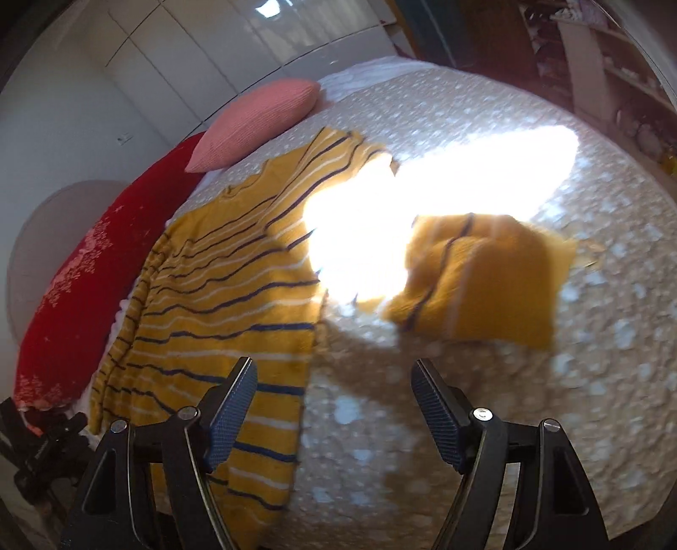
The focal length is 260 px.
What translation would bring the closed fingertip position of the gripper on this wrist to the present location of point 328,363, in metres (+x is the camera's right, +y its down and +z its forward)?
(-0.005, 0.011, 0.037)

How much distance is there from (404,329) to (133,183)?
103.0 cm

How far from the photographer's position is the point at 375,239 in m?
0.204

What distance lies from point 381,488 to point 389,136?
0.369 metres

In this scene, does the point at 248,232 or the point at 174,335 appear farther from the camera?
the point at 248,232

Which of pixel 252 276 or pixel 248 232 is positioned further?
pixel 248 232

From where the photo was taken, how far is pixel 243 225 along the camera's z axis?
1.119ft

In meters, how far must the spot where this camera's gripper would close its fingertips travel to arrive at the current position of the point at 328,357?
0.040

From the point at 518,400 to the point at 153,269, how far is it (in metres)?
0.567

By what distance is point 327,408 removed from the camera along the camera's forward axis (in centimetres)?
14.9

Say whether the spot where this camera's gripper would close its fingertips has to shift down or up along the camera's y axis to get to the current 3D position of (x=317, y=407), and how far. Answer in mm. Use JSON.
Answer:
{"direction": "down", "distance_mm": 37}

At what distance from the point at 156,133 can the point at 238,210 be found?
8.030ft

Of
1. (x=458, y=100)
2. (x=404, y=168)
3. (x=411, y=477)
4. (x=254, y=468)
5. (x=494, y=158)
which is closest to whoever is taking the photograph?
(x=411, y=477)

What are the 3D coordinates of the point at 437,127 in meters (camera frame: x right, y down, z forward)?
(0.129, -0.205, 0.258)

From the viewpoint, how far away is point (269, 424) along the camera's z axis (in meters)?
0.155

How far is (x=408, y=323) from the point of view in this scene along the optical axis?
0.147 metres

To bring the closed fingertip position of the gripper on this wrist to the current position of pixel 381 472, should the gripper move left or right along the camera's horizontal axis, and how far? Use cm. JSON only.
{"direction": "right", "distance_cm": 2.5}

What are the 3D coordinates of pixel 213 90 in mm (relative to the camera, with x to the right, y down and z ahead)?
(-1012, -1694, 1529)

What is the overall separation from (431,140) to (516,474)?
314 millimetres

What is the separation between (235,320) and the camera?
0.729ft

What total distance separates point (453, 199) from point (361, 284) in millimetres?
104

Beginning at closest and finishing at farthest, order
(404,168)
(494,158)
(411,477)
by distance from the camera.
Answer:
1. (411,477)
2. (494,158)
3. (404,168)

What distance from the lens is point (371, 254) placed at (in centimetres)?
19.8

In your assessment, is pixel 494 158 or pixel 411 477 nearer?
pixel 411 477

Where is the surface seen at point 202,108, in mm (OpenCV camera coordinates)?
(-1158, -1610, 1642)

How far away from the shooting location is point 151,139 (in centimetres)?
165.2

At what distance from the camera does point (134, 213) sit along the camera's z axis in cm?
57.8
